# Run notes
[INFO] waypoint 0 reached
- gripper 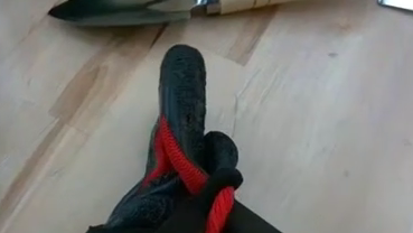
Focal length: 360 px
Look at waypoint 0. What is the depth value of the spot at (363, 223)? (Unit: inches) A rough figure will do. approx. 6 inches
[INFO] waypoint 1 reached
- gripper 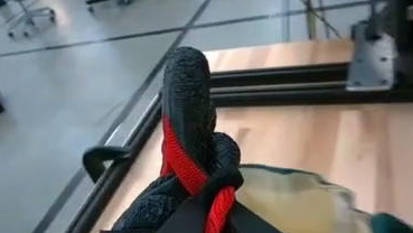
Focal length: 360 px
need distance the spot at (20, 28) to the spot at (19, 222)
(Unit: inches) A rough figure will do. approx. 139 inches
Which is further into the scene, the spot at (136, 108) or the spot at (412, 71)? the spot at (136, 108)
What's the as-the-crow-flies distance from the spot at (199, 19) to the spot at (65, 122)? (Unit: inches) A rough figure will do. approx. 56 inches
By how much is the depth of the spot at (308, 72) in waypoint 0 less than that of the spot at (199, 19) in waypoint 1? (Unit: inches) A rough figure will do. 117 inches
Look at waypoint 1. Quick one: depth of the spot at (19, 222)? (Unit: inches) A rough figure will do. approx. 70 inches
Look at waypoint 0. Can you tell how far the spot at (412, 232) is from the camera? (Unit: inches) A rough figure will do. approx. 6 inches
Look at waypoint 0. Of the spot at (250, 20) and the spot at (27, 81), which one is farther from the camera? the spot at (250, 20)
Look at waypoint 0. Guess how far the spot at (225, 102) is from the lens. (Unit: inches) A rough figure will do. approx. 6 inches
